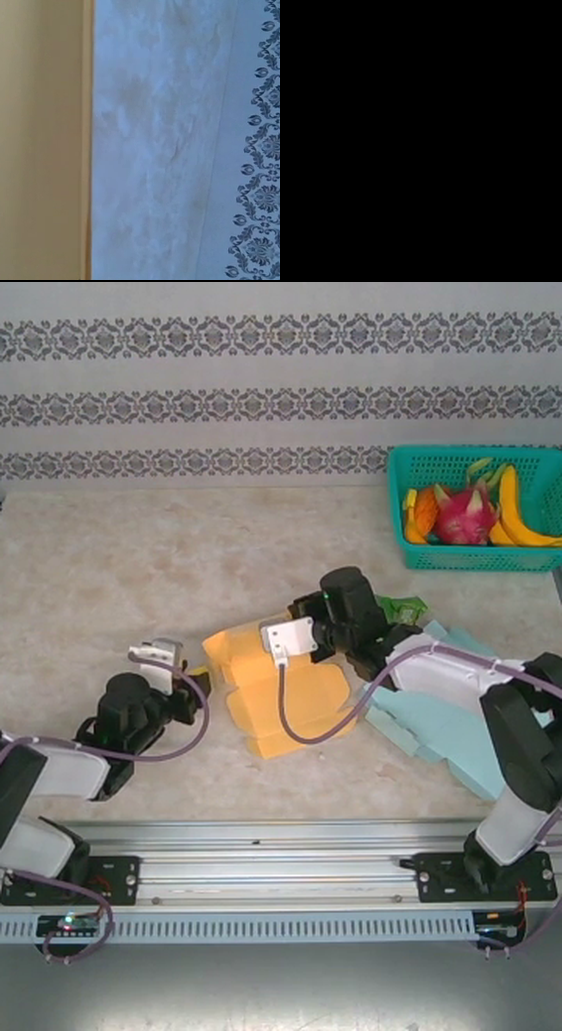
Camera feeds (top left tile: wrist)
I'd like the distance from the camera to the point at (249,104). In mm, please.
It's roughly 496 millimetres from the lens.
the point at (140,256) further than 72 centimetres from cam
No
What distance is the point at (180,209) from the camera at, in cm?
I'd estimate 42.1 centimetres.
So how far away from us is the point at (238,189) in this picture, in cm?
Looks like 47.9 centimetres.
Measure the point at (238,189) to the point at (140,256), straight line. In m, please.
Around 0.177 metres, point to point.
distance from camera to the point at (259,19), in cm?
Approximately 51.5 centimetres.
